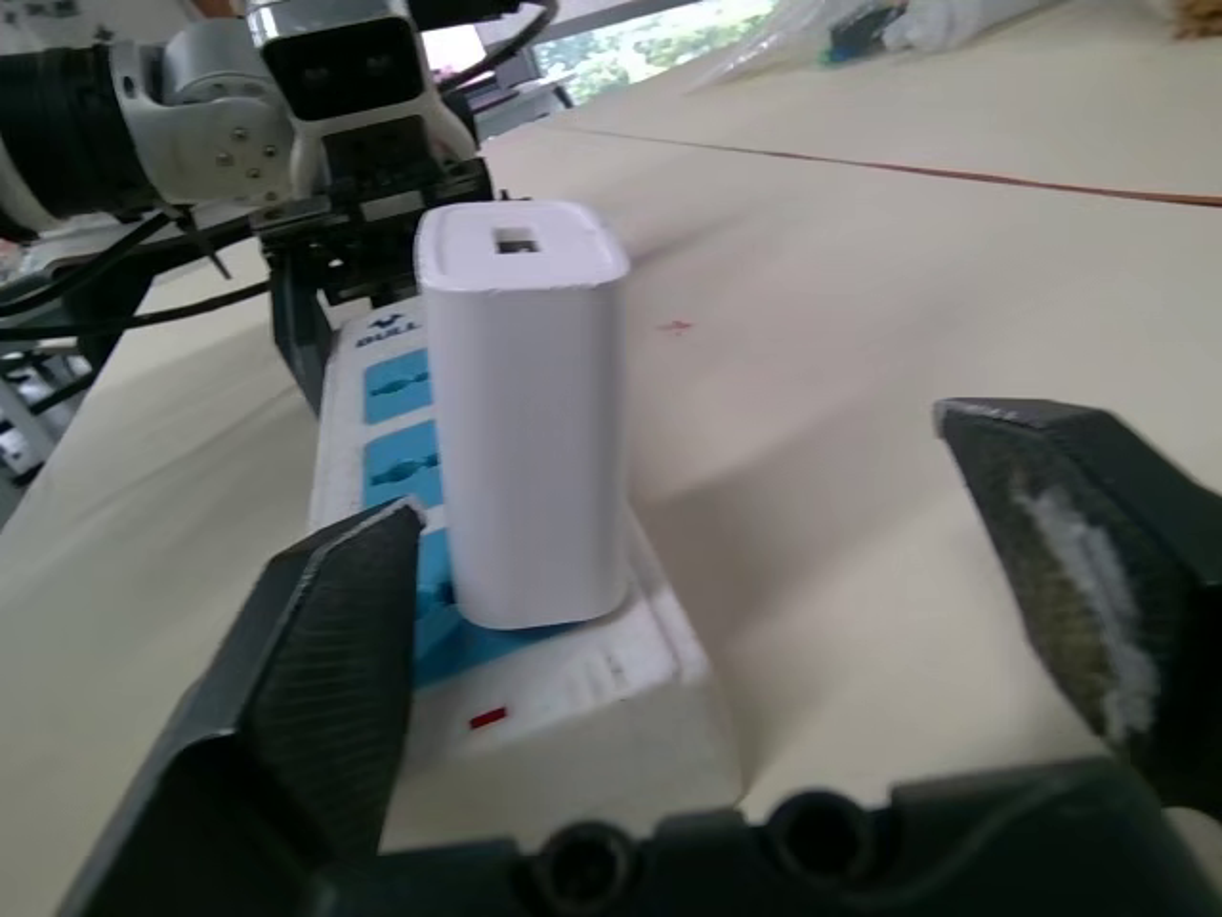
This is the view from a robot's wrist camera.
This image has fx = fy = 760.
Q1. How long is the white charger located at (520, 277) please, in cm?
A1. 5.6 centimeters

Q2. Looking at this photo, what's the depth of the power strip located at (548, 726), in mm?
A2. 86 millimeters

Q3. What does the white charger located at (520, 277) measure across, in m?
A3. 0.021 meters

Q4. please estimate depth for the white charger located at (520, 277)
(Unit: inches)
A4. 3.1 inches

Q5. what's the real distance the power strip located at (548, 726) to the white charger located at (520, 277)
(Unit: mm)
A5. 50 millimeters

